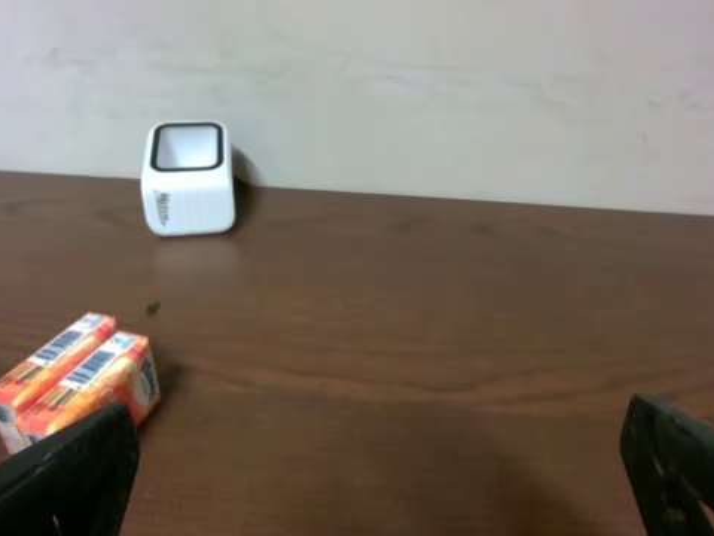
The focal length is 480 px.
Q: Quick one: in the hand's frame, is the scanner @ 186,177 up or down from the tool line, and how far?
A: 4.7 cm down.
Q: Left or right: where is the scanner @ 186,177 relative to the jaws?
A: Left.
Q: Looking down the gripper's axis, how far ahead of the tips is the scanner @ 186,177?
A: 39.6 cm.
